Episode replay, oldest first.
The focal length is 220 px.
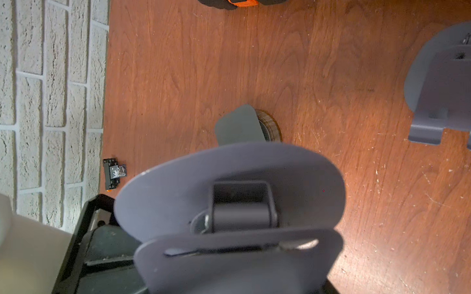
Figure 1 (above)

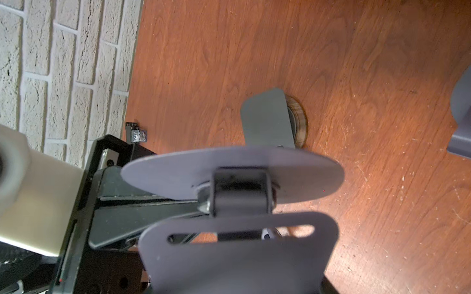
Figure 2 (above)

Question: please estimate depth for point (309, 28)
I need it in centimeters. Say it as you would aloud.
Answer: twenty-seven centimetres

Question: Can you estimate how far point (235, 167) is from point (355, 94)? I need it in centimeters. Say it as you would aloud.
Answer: twenty-two centimetres

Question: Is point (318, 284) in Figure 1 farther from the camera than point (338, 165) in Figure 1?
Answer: no

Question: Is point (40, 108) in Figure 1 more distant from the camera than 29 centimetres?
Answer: yes

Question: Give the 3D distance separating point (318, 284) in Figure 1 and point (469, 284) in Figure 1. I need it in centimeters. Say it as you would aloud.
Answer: twenty-two centimetres

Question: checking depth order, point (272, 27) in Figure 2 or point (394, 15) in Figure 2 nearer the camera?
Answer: point (394, 15) in Figure 2

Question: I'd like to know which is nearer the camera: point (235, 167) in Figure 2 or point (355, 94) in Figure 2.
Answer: point (235, 167) in Figure 2

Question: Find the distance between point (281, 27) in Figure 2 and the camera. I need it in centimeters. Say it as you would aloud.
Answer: thirty centimetres

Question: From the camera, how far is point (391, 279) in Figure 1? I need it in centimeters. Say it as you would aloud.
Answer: twenty-one centimetres

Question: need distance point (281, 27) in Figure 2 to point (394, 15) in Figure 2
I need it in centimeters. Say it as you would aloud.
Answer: thirteen centimetres

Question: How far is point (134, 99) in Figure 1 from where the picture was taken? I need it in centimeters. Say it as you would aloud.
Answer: forty-eight centimetres

